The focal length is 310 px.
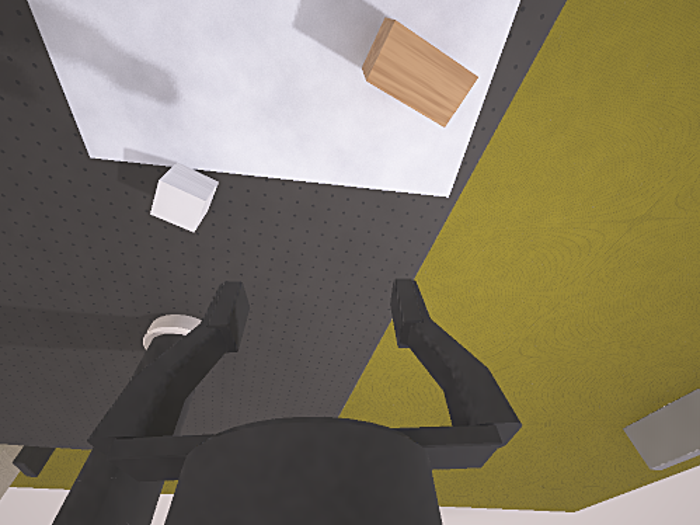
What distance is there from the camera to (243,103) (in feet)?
0.794

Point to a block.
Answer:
(417, 72)

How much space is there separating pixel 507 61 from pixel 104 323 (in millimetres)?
523

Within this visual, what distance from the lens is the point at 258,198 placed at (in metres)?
0.298

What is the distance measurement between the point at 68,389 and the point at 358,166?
59.3cm

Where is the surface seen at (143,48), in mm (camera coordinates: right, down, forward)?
(-145, -151, 218)

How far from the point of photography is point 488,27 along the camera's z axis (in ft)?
0.706

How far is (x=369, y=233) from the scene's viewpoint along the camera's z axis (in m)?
0.327

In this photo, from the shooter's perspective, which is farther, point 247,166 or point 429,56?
point 247,166

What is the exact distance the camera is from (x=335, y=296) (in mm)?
386

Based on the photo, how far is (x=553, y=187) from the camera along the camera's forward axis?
3.772 feet

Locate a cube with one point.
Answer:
(183,197)

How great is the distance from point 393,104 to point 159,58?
17.4 centimetres

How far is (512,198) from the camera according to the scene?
117.5 cm

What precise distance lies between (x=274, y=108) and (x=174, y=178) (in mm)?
99

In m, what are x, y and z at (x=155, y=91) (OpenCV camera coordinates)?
(-0.148, -0.129, 0.236)

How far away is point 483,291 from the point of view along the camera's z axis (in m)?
1.491

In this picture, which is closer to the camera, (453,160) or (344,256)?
(453,160)

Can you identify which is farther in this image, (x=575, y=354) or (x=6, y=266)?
(x=575, y=354)
